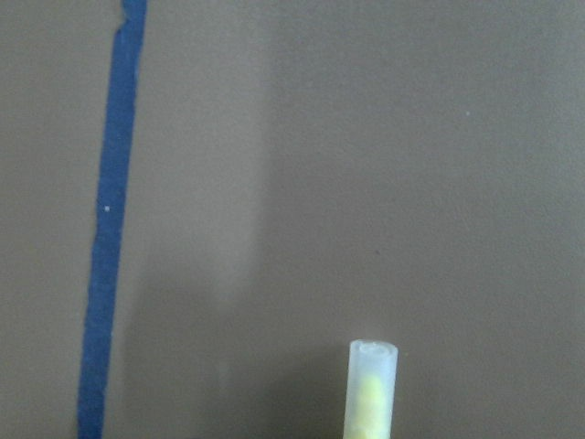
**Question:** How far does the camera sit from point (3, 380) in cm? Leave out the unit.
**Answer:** 15.1

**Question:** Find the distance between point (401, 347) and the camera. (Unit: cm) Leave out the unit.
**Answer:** 14.9

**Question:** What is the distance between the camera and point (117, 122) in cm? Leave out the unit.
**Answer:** 14.5

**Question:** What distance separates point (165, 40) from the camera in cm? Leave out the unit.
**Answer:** 14.4

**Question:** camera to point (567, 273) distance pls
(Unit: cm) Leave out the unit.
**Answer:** 14.6

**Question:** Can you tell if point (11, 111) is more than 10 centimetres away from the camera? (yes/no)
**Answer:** Yes

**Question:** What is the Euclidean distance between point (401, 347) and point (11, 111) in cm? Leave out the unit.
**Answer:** 15.9

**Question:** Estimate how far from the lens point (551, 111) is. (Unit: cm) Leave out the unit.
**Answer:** 14.3

